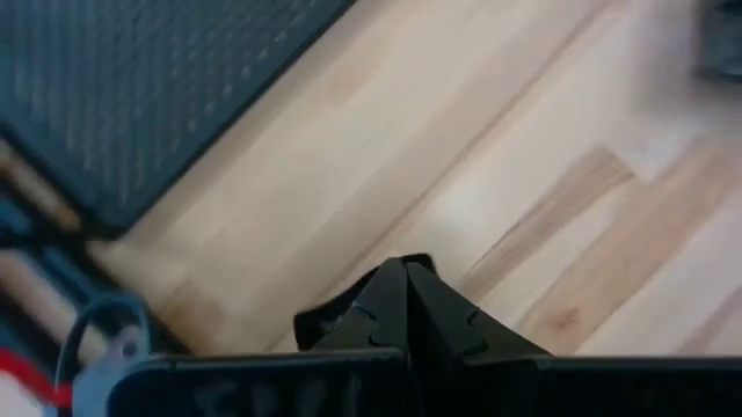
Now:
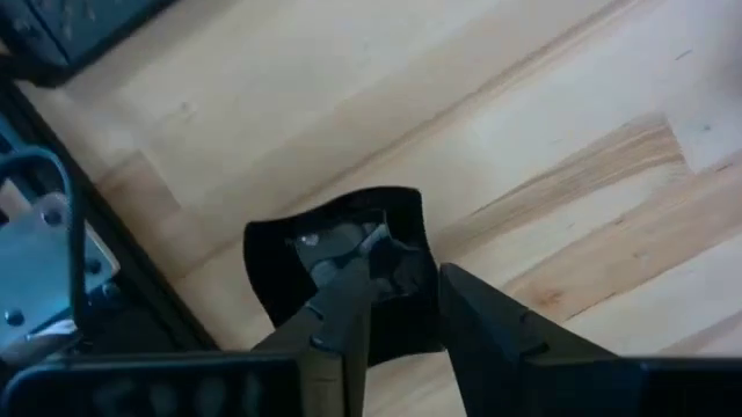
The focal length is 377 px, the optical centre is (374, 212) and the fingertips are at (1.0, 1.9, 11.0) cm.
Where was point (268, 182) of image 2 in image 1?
[301, 276]
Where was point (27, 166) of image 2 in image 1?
[104, 311]
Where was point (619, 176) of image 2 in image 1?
[590, 201]
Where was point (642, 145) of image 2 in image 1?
[598, 172]
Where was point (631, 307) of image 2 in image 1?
[639, 310]
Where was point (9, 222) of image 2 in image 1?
[89, 367]
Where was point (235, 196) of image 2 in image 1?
[274, 296]
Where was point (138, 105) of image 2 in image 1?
[186, 239]
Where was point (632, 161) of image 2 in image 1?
[595, 187]
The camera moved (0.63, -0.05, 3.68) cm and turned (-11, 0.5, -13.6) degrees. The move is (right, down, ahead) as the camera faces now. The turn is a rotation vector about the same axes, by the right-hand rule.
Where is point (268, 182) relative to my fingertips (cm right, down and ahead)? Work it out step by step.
Same point in image 1: (301, 276)
Lens distortion: small
With the camera's turn undone = (301, 276) rotated by (11, -0.5, 13.6) degrees = (294, 185)
Disparity in x = 294 − 268 = 26 px
Pixels from centre = 294 − 374 = -80 px
Depth = (focal length × move right − pixels from centre × move ahead) / disparity = (377 × 0.63 − (-80) × 3.68) / 26 = (237.51 − (-294.4)) / 26 = 531.91 / 26 = 20.5 cm
Right of the camera = (x − centre x) × depth / focal length = (268 − 374) × 20.5 / 377 = -5.8 cm
Down from the camera = (y − centre y) × depth / focal length = (182 − 212) × 20.5 / 377 = -1.6 cm
From the fingertips = (right, down, depth) − fingertips = (-5.8, -1.6, 20.5) − (1.0, 1.9, 11.0) = (-6.8, -3.5, 9.5) cm
If I closed now, would that point be between the fingertips? no
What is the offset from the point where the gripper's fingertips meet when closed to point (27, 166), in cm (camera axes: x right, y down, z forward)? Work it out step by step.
Same point in image 1: (104, 311)
Lens distortion: small
With the camera's turn undone = (104, 311) rotated by (11, -0.5, 13.6) degrees = (96, 172)
Disparity in x = 96 − 27 = 69 px
Pixels from centre = 96 − 374 = -278 px
Depth = (focal length × move right − pixels from centre × move ahead) / disparity = (377 × 0.63 − (-278) × 3.68) / 69 = (237.51 − (-1023.04)) / 69 = 1260.55 / 69 = 18.3 cm
Right of the camera ≈ -17.1 cm
Down from the camera ≈ -2.3 cm
From the fingertips = (right, down, depth) − fingertips = (-17.1, -2.3, 18.3) − (1.0, 1.9, 11.0) = (-18.1, -4.2, 7.3) cm
If I closed now, would that point be between the fingertips? no
